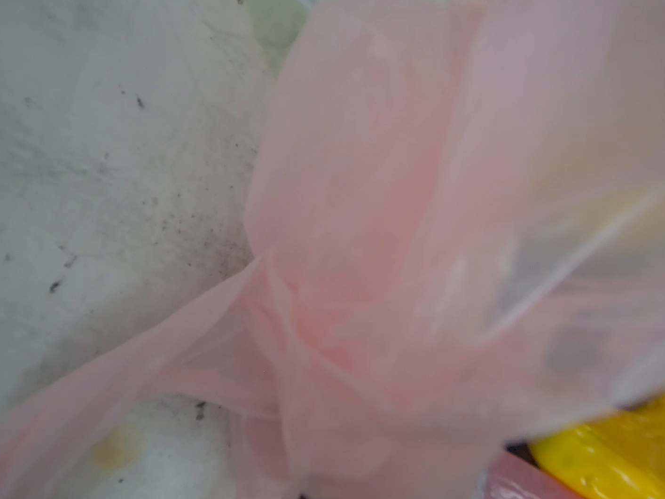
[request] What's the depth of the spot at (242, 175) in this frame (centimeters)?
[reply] 11.7 cm.
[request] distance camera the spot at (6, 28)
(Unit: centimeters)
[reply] 8.9 cm.
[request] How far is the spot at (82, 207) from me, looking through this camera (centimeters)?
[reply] 9.8 cm.
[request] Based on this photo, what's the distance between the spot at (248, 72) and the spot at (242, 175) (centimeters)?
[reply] 3.6 cm.
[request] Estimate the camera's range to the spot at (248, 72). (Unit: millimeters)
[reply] 117 mm.
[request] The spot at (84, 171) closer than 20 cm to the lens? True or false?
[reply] True.
